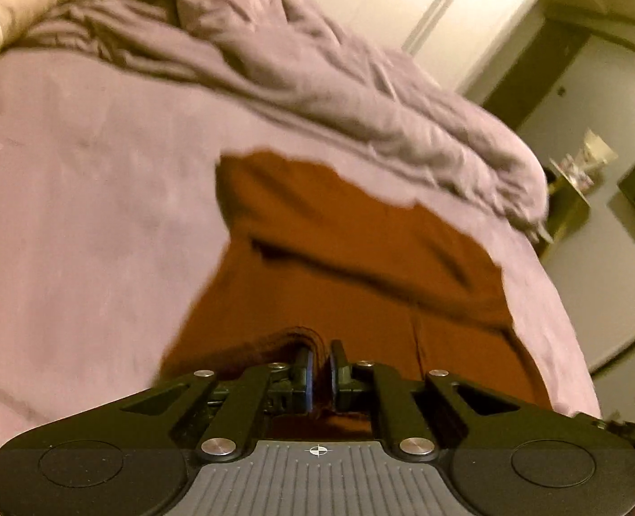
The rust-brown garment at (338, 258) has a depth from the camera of 0.36 meters.
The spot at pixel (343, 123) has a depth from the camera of 0.62 meters.
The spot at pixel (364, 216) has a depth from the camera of 0.46 meters.
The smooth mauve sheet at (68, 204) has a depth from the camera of 0.27 meters.
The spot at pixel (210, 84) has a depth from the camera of 0.55 meters.
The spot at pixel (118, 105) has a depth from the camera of 0.41 meters.
